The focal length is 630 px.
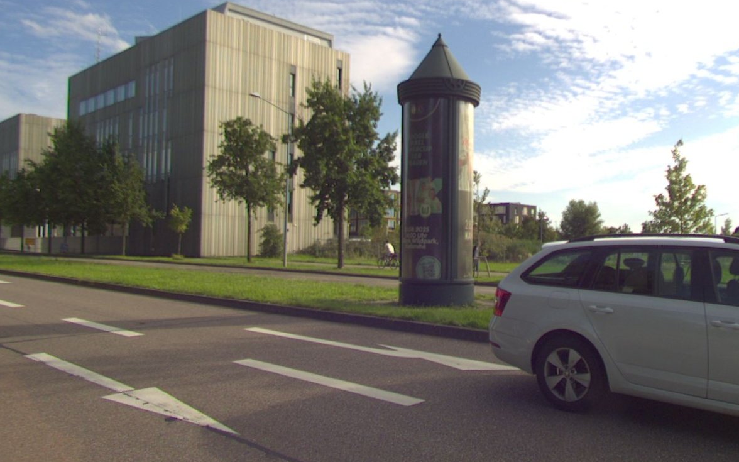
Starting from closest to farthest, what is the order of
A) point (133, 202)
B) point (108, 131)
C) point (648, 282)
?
point (648, 282) → point (133, 202) → point (108, 131)

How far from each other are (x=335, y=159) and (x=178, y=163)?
3403 cm

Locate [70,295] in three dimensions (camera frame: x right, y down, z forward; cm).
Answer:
(-796, 166, 1793)

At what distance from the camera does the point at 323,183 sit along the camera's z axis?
1415 inches

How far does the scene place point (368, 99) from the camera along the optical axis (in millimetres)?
36633

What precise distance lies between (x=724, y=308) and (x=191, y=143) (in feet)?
210

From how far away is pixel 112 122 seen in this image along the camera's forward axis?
79137mm

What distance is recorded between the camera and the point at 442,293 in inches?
466

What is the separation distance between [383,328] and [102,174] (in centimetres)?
6454

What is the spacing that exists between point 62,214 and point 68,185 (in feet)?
9.25

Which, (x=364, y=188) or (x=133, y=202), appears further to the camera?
(x=133, y=202)

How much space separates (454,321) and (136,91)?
239ft

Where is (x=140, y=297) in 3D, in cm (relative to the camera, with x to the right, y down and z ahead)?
(-580, 166, 1688)

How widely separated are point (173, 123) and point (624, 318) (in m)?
67.4

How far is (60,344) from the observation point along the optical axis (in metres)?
9.44

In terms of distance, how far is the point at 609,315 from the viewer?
4.83m

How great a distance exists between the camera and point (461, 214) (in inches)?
476

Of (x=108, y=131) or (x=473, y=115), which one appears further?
(x=108, y=131)

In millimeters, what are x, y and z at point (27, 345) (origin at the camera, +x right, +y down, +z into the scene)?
(-4657, 1530, 9258)

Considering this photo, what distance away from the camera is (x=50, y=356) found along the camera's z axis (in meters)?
8.51

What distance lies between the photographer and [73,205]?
62675 mm

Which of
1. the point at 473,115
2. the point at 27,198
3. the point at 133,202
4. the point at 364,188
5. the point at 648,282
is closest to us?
the point at 648,282

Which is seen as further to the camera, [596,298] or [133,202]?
[133,202]
